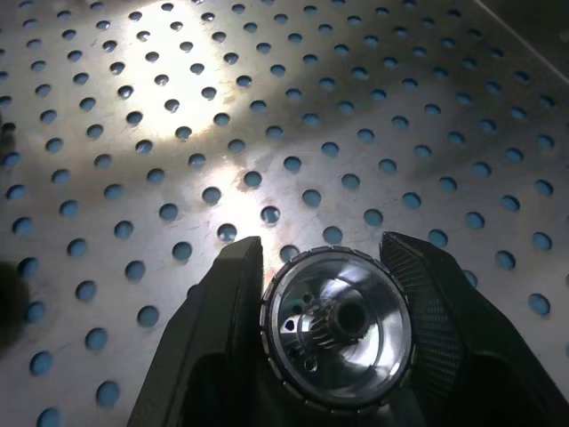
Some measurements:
What's the distance from my viewpoint to the surface at (233,68)? Measure in cm. Leave out the unit.

16.1

Please report the distance between the lens and the surface at (83,166). Measure in cm. Leave out the unit.

13.9

Is the distance from the camera to the surface at (443,288) greater than the distance to the surface at (160,104)? Return a boolean.

false

Please determine how far apart the surface at (83,166) and the surface at (463,58) are. Measure in cm. Leave out the unit.

17.7

